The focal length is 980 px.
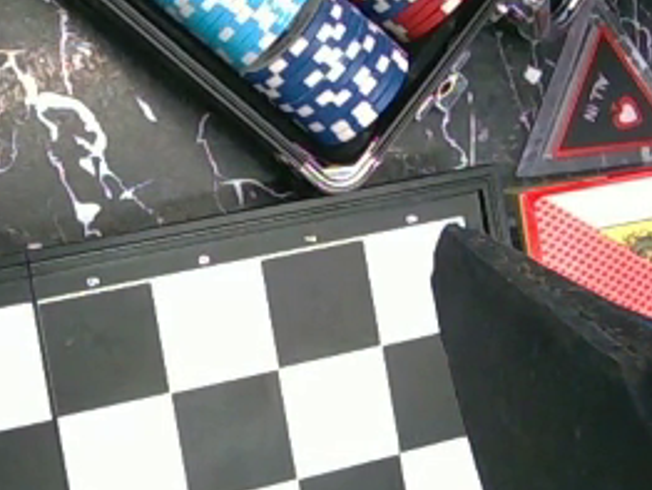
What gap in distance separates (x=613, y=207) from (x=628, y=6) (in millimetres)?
81

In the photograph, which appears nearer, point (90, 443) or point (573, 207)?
point (90, 443)

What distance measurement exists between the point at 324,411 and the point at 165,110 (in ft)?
0.361

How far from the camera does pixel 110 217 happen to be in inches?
12.45

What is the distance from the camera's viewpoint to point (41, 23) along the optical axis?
30.4 cm

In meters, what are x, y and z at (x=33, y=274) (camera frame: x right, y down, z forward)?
(-0.088, 0.010, 0.288)

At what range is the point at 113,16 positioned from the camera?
0.285 m

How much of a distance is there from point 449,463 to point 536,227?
83 millimetres

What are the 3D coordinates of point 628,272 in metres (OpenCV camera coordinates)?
(0.102, 0.008, 0.358)

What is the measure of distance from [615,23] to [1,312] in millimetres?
241

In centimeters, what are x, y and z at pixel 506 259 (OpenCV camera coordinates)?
(2.2, 0.2, 13.0)

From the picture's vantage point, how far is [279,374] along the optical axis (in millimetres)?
317

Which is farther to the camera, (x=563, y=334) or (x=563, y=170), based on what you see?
(x=563, y=170)

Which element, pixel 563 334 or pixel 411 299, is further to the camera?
pixel 411 299

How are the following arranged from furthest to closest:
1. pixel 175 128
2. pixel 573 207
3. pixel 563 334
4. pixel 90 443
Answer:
1. pixel 573 207
2. pixel 175 128
3. pixel 90 443
4. pixel 563 334

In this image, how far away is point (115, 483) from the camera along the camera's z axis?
0.301 metres

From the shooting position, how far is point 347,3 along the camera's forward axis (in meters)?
0.297

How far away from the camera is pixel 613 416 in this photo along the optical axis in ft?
0.328

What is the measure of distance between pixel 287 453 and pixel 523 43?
0.553ft

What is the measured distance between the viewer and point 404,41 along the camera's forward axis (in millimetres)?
314

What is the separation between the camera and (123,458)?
0.302 metres

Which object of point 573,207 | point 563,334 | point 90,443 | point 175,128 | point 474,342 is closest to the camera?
point 563,334

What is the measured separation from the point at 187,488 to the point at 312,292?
2.84 inches
